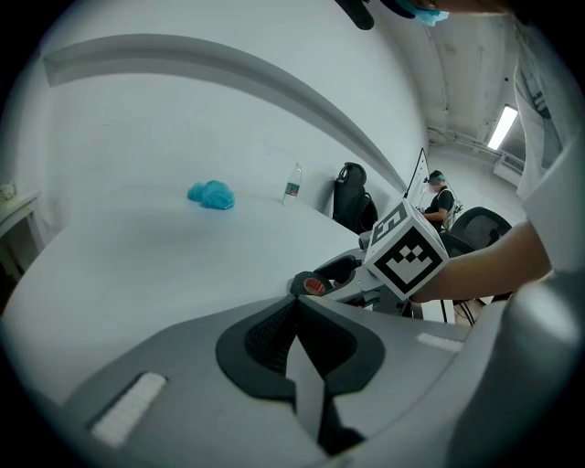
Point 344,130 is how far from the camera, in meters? 1.029 m.
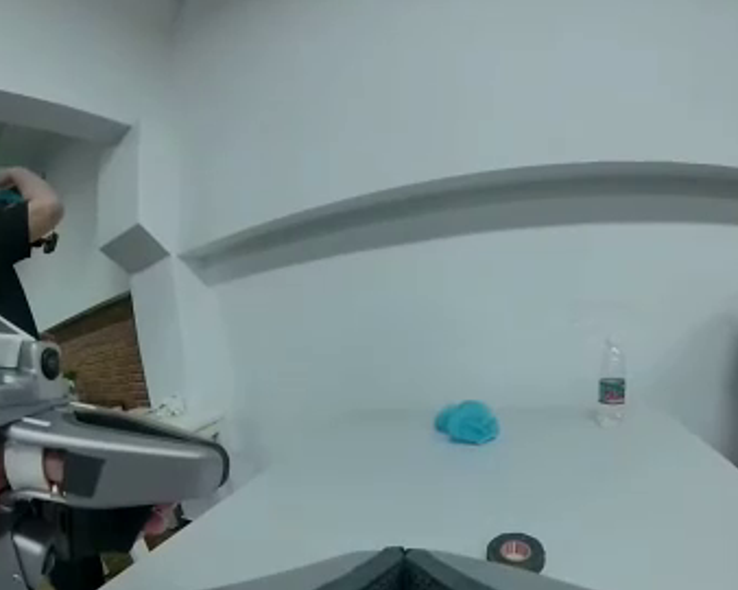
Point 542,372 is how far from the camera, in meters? 0.992 m.
